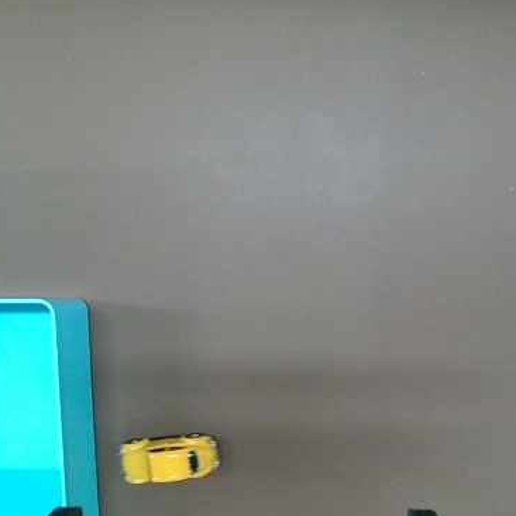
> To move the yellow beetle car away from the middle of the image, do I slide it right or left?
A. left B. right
A. left
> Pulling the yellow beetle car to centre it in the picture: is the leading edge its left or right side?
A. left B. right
B. right
